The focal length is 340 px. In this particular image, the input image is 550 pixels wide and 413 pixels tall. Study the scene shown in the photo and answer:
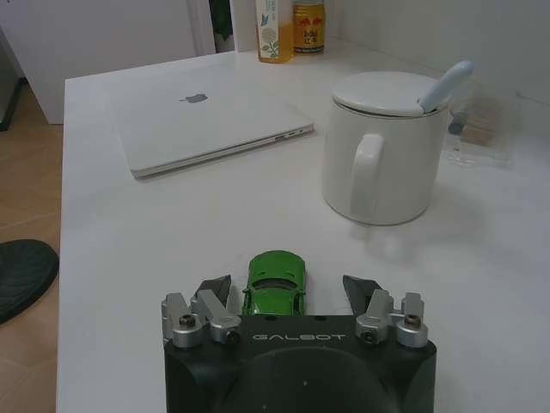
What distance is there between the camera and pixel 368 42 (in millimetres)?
688

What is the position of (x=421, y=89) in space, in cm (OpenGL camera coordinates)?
(10.6, 8.3, -23.4)

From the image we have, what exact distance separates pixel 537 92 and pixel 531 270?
1.095 ft

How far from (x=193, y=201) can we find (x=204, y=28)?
208.6cm

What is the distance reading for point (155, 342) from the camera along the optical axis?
0.20 m

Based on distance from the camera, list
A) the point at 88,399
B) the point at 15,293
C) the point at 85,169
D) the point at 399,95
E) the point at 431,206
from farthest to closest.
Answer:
the point at 15,293, the point at 85,169, the point at 431,206, the point at 399,95, the point at 88,399

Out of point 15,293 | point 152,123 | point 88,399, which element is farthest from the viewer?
point 15,293

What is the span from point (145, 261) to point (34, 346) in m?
1.10

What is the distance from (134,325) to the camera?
20.9cm

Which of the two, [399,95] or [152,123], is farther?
[152,123]

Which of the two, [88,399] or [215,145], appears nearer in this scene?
[88,399]

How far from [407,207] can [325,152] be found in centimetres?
7.8

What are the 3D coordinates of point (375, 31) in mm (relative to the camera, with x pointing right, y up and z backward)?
(208, 351, -659)

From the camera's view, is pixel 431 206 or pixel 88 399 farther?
pixel 431 206

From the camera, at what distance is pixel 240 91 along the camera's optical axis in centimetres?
49.1

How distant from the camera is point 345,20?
2.386ft

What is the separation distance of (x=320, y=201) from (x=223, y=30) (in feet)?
7.88

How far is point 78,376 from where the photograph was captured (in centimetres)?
18.5

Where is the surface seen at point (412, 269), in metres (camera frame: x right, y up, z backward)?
(0.098, -0.042, -0.233)

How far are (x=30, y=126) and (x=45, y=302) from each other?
1823 mm

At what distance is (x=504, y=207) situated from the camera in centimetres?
27.9

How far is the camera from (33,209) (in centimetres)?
161.8

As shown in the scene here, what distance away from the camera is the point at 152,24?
2013 mm
